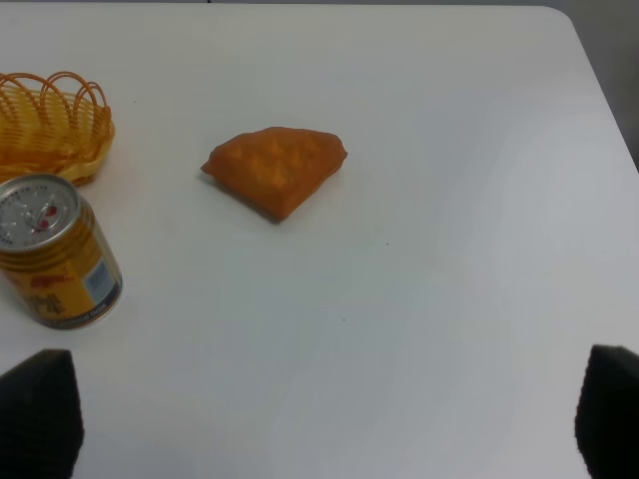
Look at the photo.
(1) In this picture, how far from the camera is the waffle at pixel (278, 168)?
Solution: 47 centimeters
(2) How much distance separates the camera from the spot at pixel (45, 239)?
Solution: 35 centimeters
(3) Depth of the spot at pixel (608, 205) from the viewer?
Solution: 50 centimeters
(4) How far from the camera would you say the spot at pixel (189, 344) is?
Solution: 41 centimeters
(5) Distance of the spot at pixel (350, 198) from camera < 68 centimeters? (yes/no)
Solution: yes
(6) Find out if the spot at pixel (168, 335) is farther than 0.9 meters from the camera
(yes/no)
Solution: no
